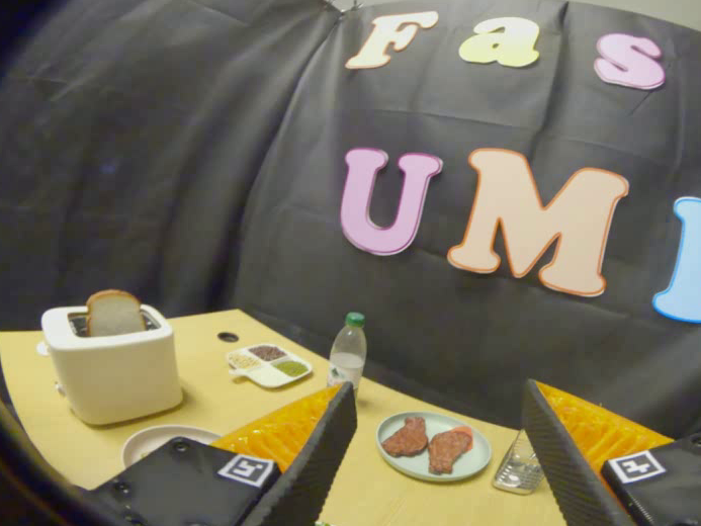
Question: Less than 230 centimeters between the lens and pixel [284, 297]?
Answer: Yes.

Question: Need depth of pixel [240, 388] from the camera. [cm]
Answer: 59.7 centimeters.

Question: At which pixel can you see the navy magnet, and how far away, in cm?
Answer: No navy magnet in view, so I can't say.

Question: If I'm looking through this camera, how far away is the divided condiment dish (cm)?
Answer: 68.7 centimeters.

